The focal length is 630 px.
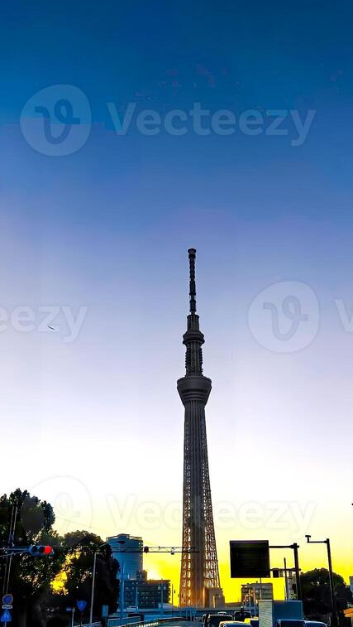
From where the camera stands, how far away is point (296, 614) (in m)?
36.3

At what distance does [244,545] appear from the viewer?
5631cm

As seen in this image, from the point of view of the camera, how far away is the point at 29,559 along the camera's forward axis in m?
69.0

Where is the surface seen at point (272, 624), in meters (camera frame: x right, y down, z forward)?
(5.35, 17.35, 34.90)

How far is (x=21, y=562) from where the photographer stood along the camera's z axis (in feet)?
224

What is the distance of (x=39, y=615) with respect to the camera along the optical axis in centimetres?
7507

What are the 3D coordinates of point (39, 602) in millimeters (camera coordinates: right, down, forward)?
(-16232, 34120, 73690)

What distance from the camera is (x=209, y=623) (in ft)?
154

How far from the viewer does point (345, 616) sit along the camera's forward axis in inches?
3046

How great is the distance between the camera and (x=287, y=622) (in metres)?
34.1

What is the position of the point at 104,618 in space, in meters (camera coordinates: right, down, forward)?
(-8.01, 33.87, 69.42)

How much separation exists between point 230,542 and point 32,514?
30.8m

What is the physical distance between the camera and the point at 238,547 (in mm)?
56264

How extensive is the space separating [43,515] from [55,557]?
285 inches
